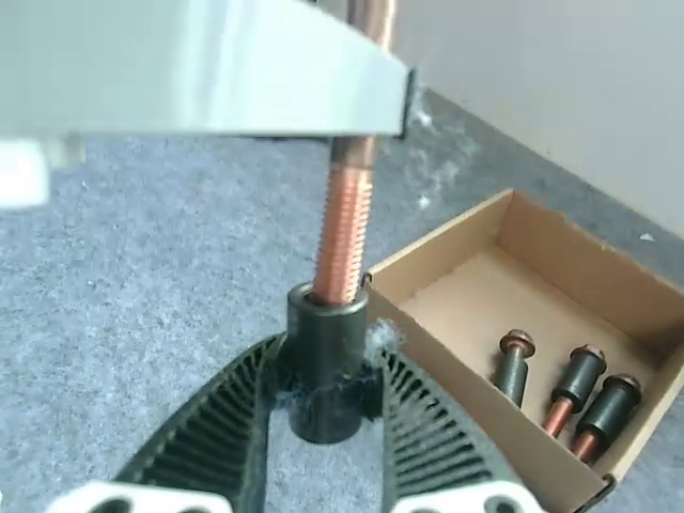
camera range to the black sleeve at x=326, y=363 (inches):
4.1
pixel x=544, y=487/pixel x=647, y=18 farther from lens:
pixel x=647, y=18
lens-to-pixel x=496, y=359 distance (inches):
11.7
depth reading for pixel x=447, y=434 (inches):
3.6
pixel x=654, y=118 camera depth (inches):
16.2
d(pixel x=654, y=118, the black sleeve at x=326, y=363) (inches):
16.8
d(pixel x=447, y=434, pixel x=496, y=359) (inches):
8.7
